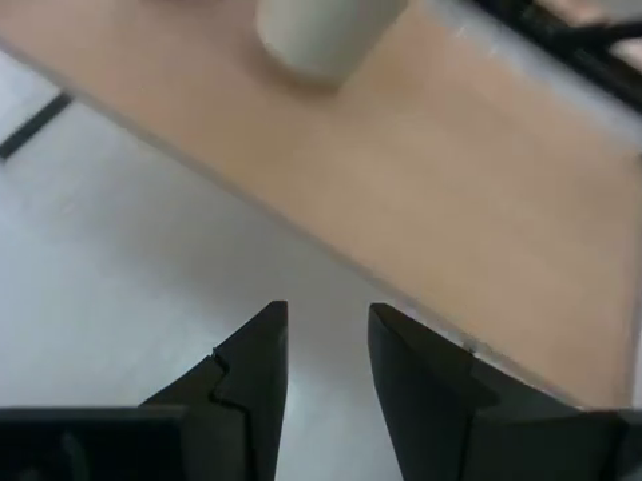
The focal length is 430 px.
<question>What's the distance to the point at <404, 42> from the camera position?</question>
<answer>Its depth is about 280 mm.</answer>
<question>How far away from the viewer does the point at <395, 317> sit?</question>
<answer>Roughly 96 mm.</answer>
<question>is the point at <613, 350> behind the point at <393, 385> depth-wise
True or false?</question>
<answer>True</answer>
<question>What's the as-the-crow-flies distance from the point at <393, 385> to the point at <395, 317>?</question>
<answer>That's roughly 15 mm.</answer>
<question>camera to the point at <401, 357> distance pls</question>
<answer>That's 83 mm.</answer>
<question>Between the point at <412, 205> and the point at <613, 350>, how far is it?</question>
<answer>Straight line: 131 mm.</answer>
<question>Check which of the point at <412, 205> and the point at <167, 198> is farther from the camera.</question>
<answer>The point at <167, 198> is the farther one.</answer>
